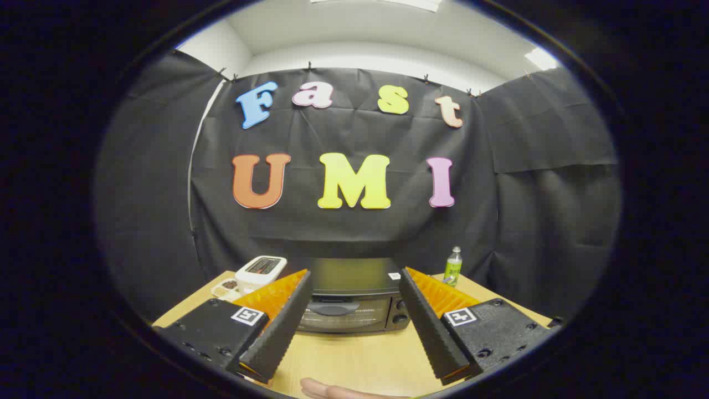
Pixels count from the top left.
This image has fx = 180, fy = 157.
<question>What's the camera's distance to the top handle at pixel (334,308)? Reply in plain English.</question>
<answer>Relative to the camera, the top handle at pixel (334,308) sits at a depth of 0.308 m.</answer>
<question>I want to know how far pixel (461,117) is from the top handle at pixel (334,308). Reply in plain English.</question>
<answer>In the real scene, pixel (461,117) and the top handle at pixel (334,308) are separated by 1.399 m, point to point.</answer>
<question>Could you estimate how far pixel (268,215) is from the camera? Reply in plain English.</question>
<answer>Measured from the camera, pixel (268,215) is 0.767 m away.</answer>
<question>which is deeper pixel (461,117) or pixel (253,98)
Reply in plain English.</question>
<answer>Of pixel (461,117) and pixel (253,98), the camera is farther from pixel (461,117).</answer>
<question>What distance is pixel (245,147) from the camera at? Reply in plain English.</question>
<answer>As far as I can tell, pixel (245,147) is 0.772 m from the camera.</answer>
